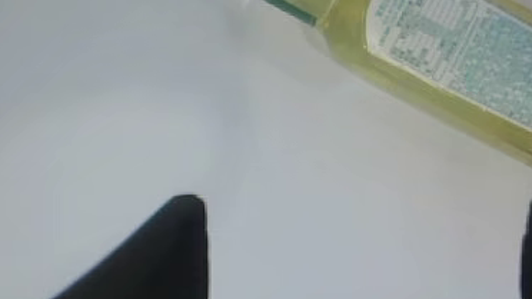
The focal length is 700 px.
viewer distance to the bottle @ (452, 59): 11.5 inches
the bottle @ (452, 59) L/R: Right
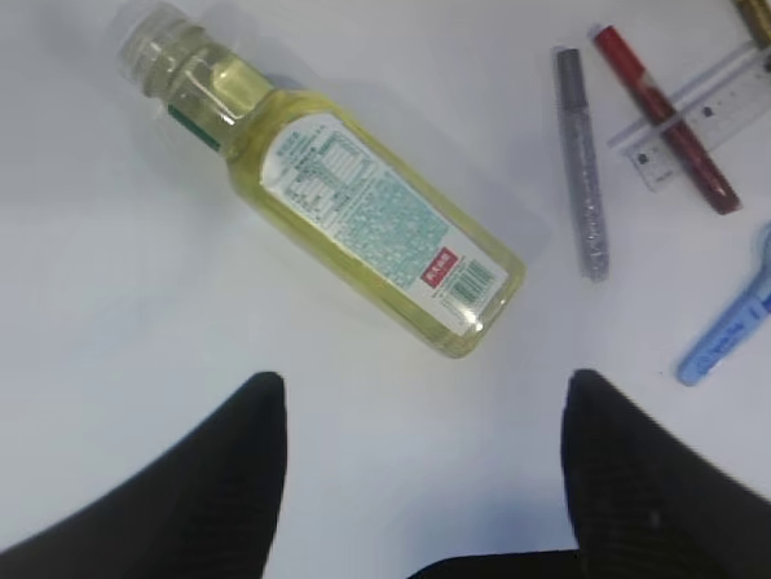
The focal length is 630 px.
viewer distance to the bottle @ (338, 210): 10.8 inches
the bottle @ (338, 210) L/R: Left
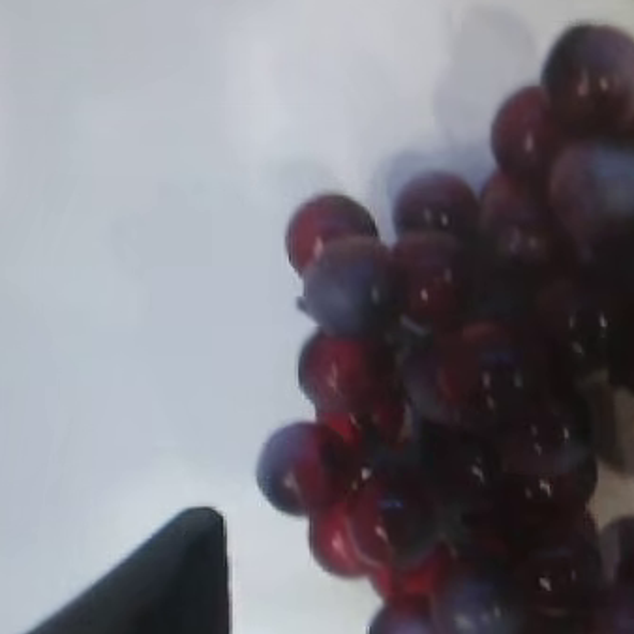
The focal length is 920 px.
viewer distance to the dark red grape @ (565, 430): 6.4 inches
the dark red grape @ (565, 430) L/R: Right
